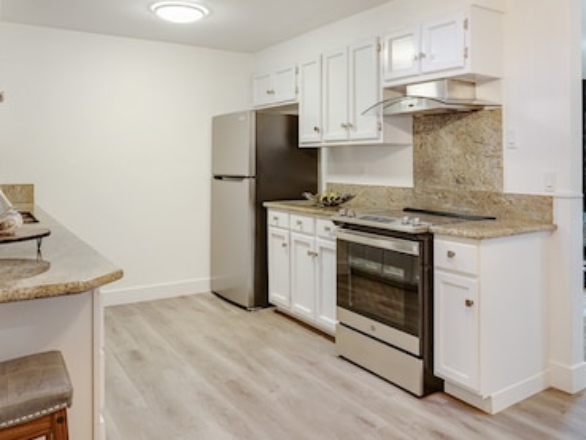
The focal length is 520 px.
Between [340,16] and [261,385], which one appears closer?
[261,385]

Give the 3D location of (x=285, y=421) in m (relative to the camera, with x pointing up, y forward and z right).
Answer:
(-0.97, 2.67, -0.03)

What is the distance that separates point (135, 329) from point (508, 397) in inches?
105

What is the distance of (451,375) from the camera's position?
2.78 m

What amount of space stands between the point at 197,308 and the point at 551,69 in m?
3.36

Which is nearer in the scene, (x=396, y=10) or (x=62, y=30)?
(x=396, y=10)

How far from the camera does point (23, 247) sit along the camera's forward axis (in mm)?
2281

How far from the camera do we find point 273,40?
4.78 metres

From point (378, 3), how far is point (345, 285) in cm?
206

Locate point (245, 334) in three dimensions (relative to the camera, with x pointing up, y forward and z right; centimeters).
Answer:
(-82, 393, -34)

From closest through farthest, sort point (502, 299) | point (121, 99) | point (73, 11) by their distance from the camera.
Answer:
point (502, 299) < point (73, 11) < point (121, 99)

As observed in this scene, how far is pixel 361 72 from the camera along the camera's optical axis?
146 inches

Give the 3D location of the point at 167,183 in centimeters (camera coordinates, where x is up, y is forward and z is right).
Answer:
(37, 502, -118)

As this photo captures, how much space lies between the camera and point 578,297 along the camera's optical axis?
2889 millimetres

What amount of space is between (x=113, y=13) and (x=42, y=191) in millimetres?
1616

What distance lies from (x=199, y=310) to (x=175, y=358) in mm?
1073

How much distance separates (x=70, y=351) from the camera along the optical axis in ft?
6.17

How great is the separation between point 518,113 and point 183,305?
10.6ft

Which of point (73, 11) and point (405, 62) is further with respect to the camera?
point (73, 11)

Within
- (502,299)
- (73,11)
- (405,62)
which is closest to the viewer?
(502,299)

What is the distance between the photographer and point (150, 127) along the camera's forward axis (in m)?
4.89

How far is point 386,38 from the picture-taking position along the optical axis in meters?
3.38

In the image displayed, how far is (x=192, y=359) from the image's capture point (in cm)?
349
